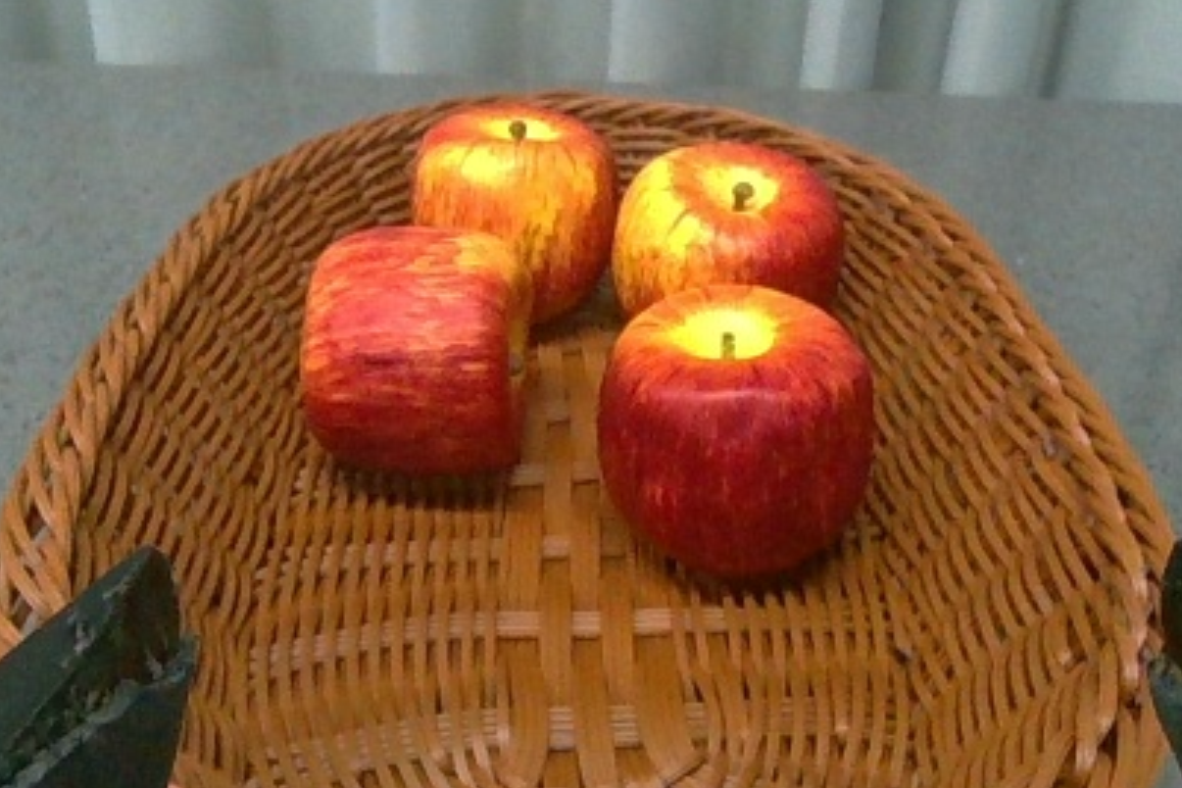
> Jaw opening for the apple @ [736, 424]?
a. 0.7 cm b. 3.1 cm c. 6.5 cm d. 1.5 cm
c
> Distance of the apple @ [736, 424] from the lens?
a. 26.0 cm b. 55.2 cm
a
